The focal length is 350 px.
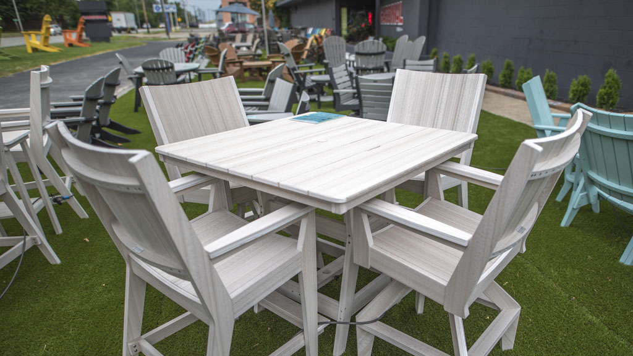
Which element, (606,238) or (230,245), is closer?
(230,245)

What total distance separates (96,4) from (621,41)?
106ft

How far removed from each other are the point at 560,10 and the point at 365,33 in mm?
11486

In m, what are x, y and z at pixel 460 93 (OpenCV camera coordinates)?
(0.92, -0.54, 2.21)

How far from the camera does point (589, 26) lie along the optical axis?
225 inches

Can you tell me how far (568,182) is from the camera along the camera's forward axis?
2863mm

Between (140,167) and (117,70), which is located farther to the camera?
(117,70)

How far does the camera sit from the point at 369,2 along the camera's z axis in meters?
17.3

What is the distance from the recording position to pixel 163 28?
75625 millimetres

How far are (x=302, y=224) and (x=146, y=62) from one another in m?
5.43

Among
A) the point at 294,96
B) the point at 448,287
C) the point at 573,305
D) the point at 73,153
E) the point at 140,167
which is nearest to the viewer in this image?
the point at 140,167

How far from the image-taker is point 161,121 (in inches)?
76.9

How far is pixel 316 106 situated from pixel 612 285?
17.6 ft

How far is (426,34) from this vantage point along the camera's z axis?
34.7ft

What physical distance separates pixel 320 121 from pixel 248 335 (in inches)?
49.4

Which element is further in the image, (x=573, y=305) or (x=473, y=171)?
(x=573, y=305)

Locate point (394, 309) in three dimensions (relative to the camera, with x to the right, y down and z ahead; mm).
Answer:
(428, 722, 1894)

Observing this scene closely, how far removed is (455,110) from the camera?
2223 mm

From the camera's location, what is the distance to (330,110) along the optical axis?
20.7 feet

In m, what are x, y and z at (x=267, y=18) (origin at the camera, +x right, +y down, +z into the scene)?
(-5.02, -16.32, 35.38)

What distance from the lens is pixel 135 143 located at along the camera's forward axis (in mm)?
4805

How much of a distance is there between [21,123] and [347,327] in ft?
8.26

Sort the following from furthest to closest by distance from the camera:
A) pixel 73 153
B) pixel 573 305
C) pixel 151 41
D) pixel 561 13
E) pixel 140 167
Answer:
1. pixel 151 41
2. pixel 561 13
3. pixel 573 305
4. pixel 73 153
5. pixel 140 167
